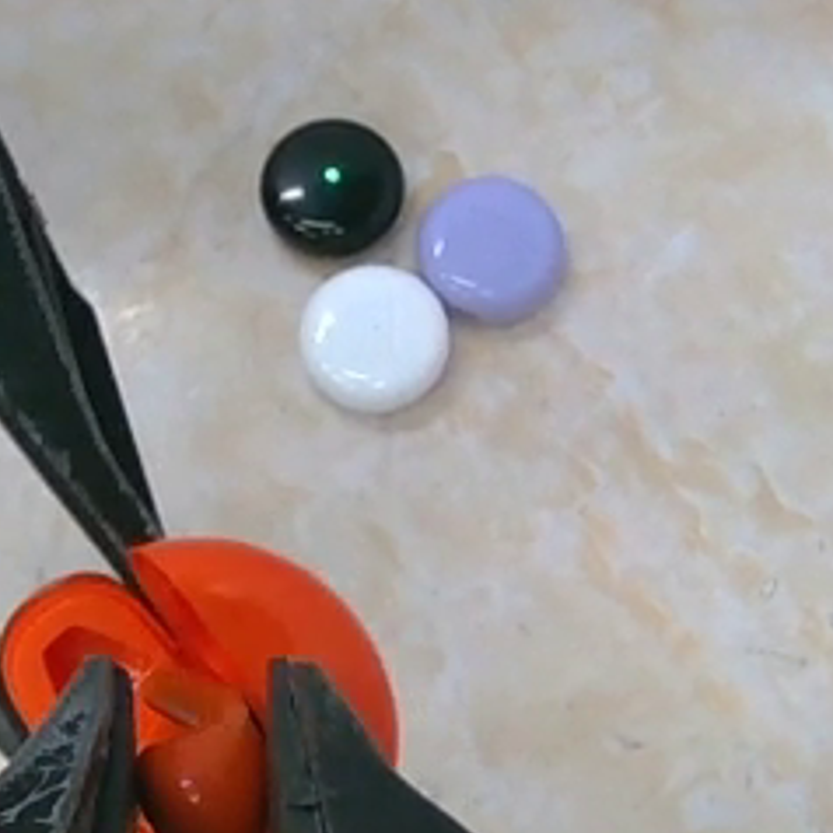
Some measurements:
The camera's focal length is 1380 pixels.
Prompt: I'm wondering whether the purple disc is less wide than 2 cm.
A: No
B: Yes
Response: A: No

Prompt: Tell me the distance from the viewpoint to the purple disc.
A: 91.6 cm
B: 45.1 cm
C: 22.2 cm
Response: B: 45.1 cm

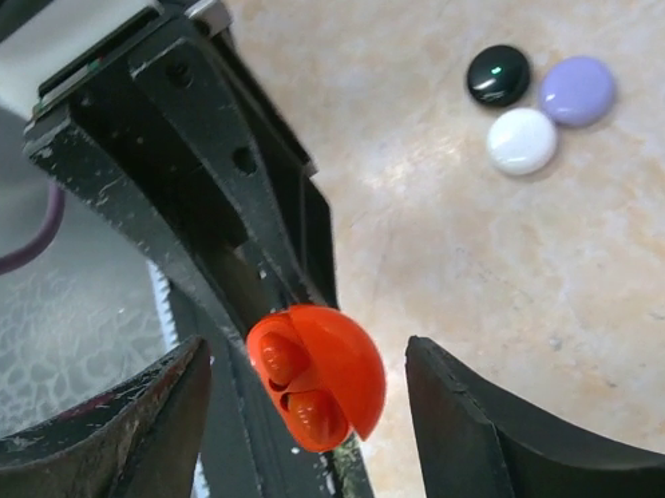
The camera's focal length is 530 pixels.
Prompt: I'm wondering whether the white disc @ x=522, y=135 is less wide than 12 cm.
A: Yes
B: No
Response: A: Yes

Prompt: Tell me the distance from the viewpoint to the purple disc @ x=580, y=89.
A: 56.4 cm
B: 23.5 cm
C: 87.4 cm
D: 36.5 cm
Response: D: 36.5 cm

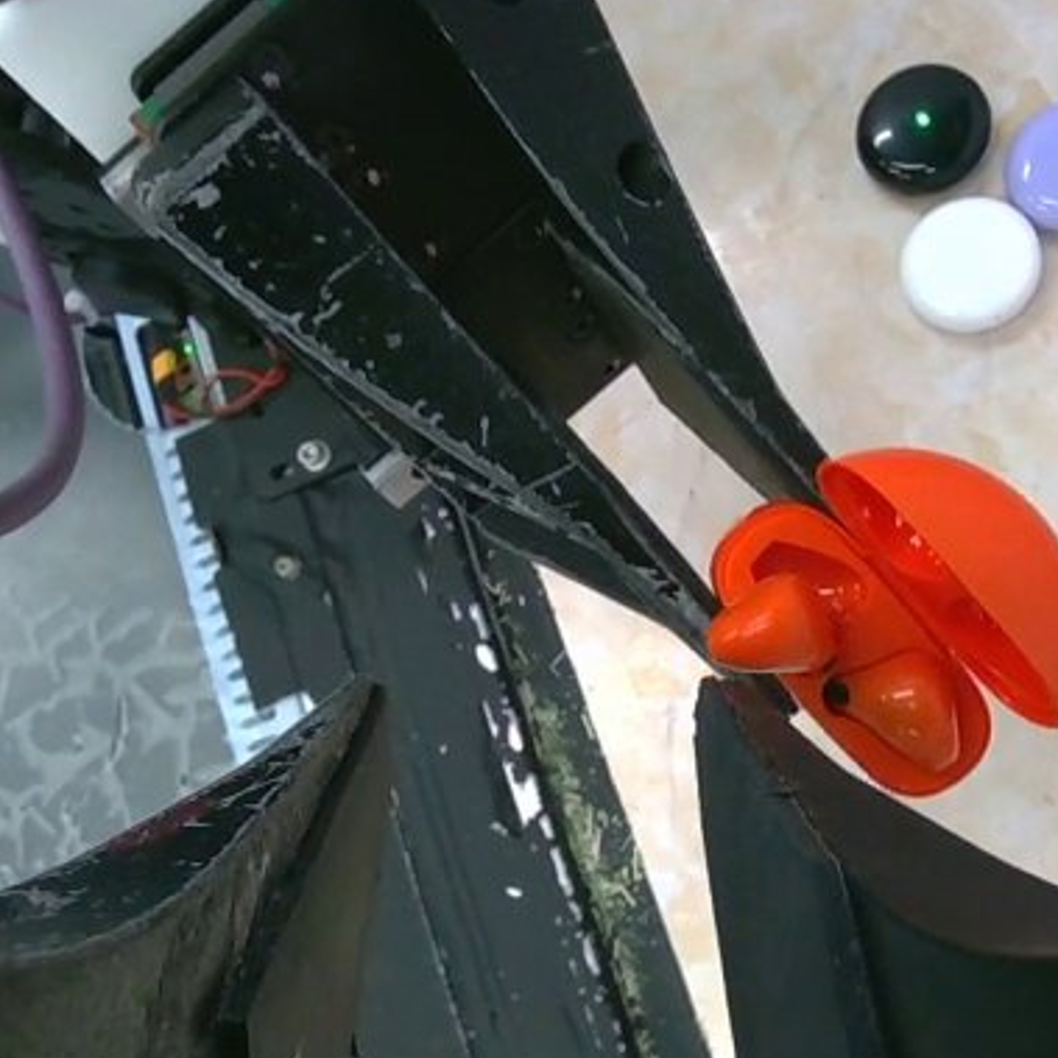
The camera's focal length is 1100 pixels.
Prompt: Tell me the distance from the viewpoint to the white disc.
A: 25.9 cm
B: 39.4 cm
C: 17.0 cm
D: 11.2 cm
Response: B: 39.4 cm

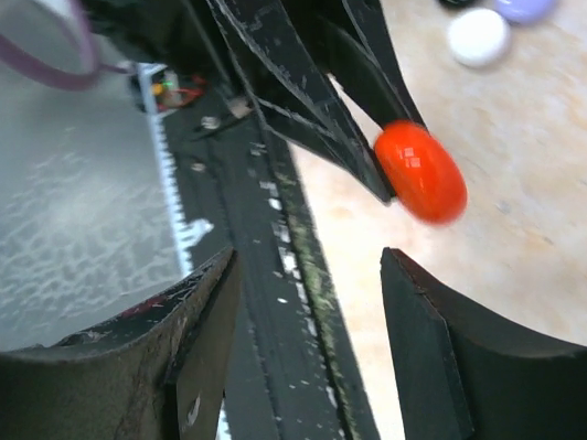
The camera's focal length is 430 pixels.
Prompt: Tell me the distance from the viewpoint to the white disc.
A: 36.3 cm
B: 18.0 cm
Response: A: 36.3 cm

